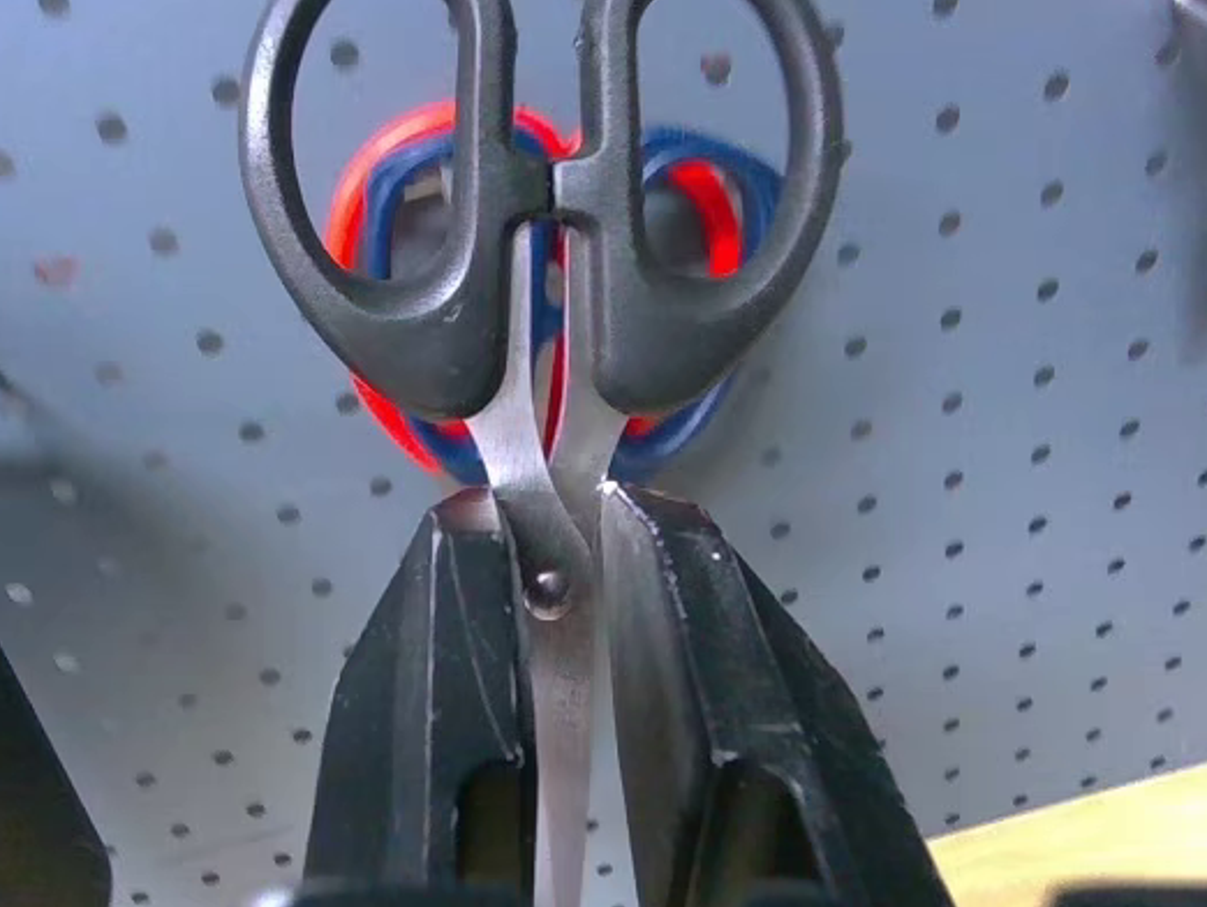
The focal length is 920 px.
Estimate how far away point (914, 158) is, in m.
0.20
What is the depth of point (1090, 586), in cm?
27.0
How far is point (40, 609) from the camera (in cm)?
23.7
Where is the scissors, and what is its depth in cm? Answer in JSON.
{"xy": [655, 336], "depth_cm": 9.3}
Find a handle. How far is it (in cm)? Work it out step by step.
Pixel: (424, 336)
Endpoints: (247, 203), (511, 145)
Size in the image = sqrt((511 - 247)^2 + (203 - 145)^2) = 270 px
Real size: about 2.7 cm
Depth = focal length * real size / size in the image = 920 * 2.7 / 270 = 9.2 cm
